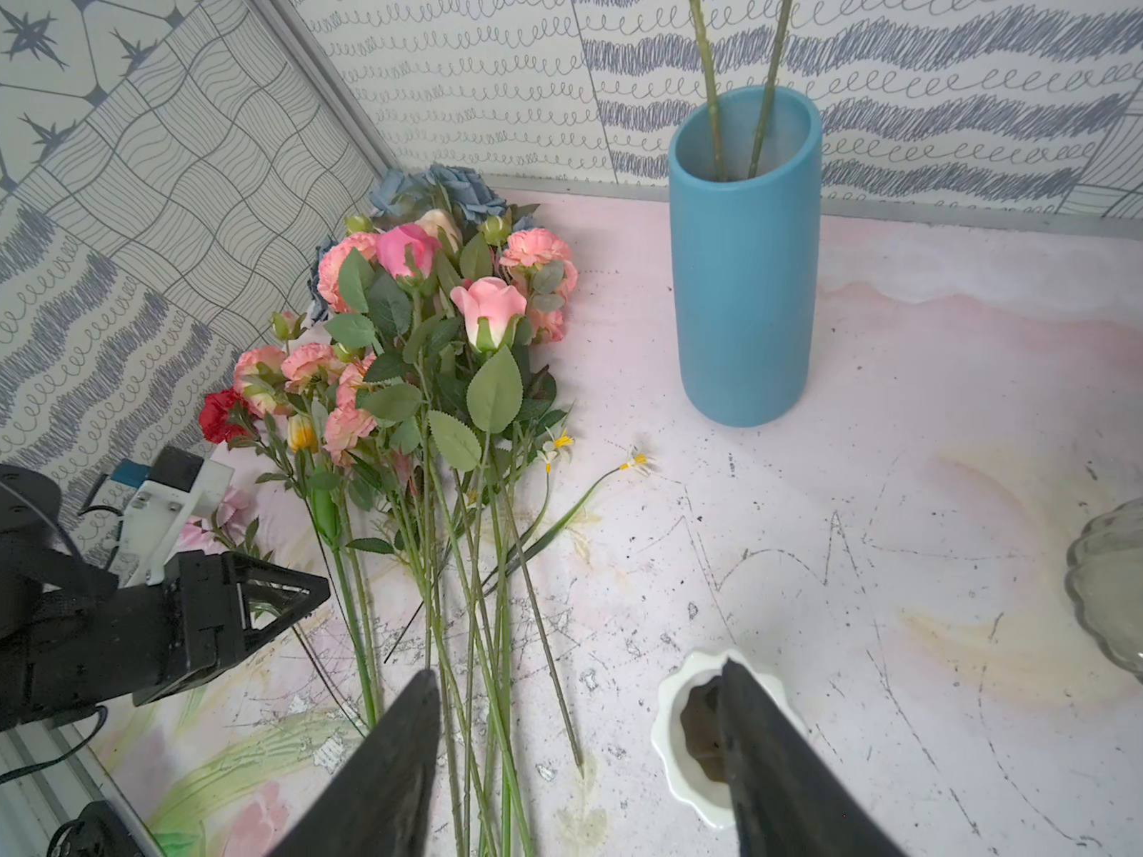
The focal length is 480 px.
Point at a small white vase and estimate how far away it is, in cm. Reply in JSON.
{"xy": [696, 790], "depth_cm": 16.3}
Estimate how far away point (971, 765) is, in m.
0.27
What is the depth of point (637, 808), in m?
0.31
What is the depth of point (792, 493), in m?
0.36
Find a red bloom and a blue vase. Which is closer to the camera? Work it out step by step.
Red bloom: at (215, 418), depth ≈ 53.8 cm
Blue vase: at (744, 227), depth ≈ 23.4 cm
Comparison: 23.4 < 53.8
Answer: blue vase
